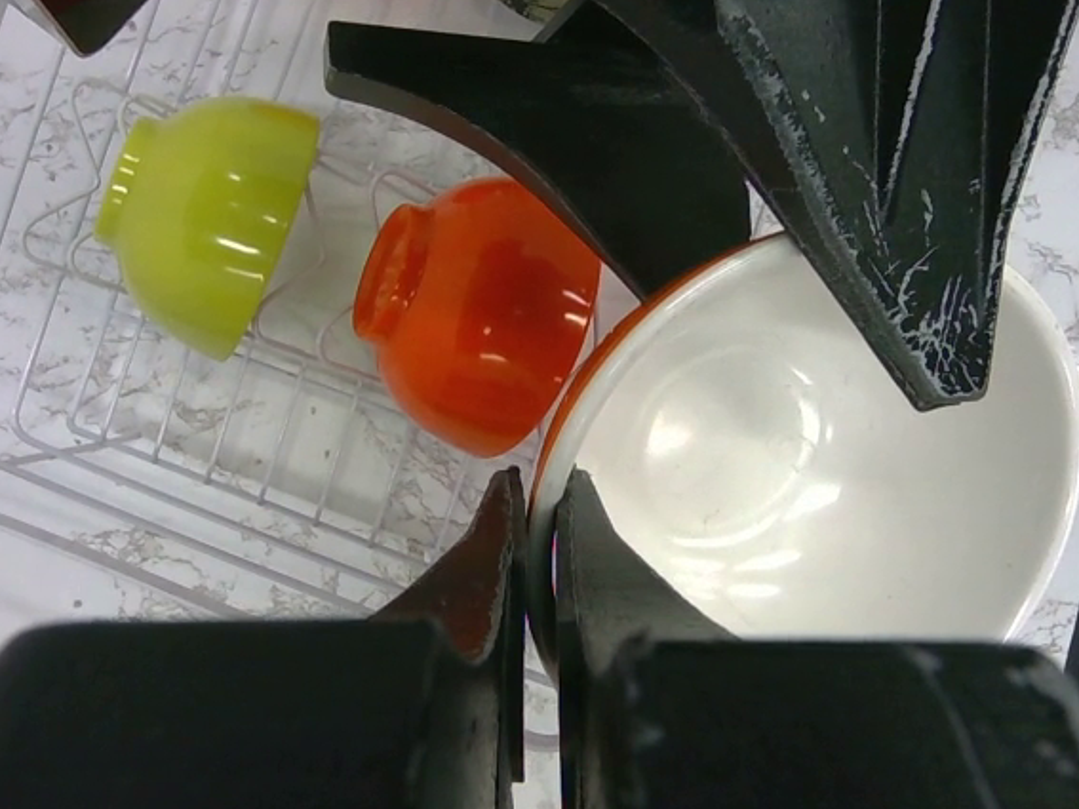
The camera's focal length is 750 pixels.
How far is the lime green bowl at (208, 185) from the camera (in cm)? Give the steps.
Actual span ≈ 9.5 cm
Opposite edges: (155, 323), (241, 97)
Apparent span = √((241 − 155)² + (323 − 97)²) = 242 px
Distance from the camera = focal length × actual span ÷ apparent span = 750 × 9.5 ÷ 242 = 29.4 cm
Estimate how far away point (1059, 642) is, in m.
0.330
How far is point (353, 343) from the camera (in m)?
0.376
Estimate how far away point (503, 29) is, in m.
0.374
